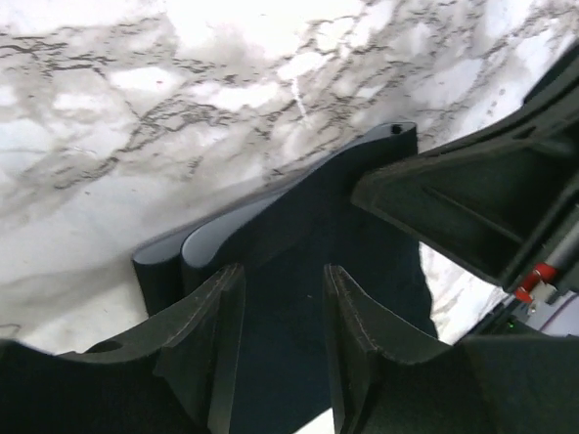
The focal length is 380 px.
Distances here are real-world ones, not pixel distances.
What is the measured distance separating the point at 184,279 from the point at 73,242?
1.59 inches

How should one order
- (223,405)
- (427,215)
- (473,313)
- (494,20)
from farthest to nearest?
1. (473,313)
2. (494,20)
3. (427,215)
4. (223,405)

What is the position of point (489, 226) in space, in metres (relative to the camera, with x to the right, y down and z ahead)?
(0.087, 0.004, 0.164)

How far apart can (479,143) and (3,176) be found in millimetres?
178

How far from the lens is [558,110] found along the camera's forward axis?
0.471 ft

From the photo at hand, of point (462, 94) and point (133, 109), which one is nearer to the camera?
point (133, 109)

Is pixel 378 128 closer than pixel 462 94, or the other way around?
pixel 378 128

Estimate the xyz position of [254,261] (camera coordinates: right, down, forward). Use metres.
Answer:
(-0.015, 0.020, 0.172)

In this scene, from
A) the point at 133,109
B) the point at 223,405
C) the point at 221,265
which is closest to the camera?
the point at 223,405

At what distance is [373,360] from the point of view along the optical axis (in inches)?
2.32

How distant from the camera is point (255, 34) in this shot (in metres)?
0.15

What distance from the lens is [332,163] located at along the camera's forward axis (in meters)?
0.19

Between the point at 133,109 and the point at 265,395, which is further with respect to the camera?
the point at 265,395

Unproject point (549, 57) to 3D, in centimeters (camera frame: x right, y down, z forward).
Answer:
(22.1, -13.6, 31.9)

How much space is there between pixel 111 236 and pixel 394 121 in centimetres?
16.1

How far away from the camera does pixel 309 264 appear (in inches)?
7.76

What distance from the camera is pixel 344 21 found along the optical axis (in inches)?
6.86

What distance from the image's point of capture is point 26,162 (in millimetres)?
119

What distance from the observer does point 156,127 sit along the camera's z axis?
0.457 feet

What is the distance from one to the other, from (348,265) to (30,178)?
0.501ft

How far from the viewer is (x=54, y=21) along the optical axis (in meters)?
0.11

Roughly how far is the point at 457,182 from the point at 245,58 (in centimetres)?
10.4

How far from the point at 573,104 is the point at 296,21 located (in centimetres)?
11.1
